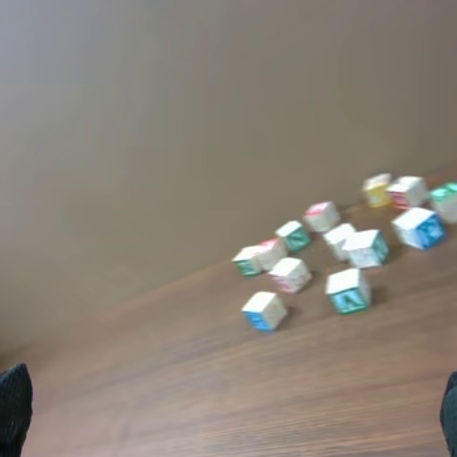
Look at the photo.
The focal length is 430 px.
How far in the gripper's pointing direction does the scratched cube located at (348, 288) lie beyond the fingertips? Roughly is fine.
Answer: 28 cm.
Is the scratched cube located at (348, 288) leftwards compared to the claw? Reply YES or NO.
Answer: NO.
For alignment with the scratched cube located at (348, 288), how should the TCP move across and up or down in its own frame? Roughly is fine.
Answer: Right: 10 cm, down: 14 cm.
